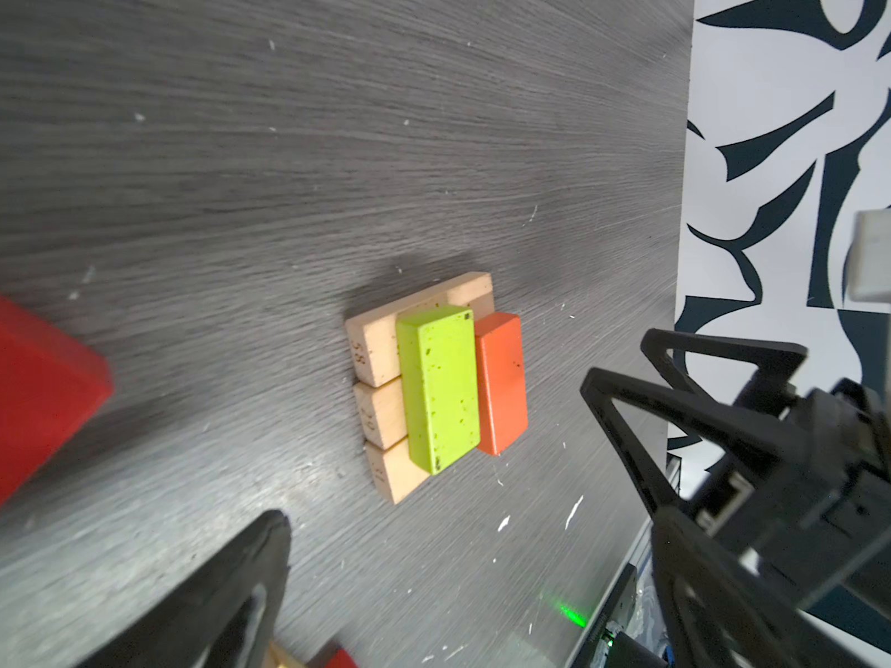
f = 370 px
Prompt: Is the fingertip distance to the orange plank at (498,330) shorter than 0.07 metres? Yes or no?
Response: no

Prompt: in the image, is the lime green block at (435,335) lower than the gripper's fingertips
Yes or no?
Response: No.

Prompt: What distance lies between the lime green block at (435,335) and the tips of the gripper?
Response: The distance from the fingertips to the lime green block is 0.067 metres.

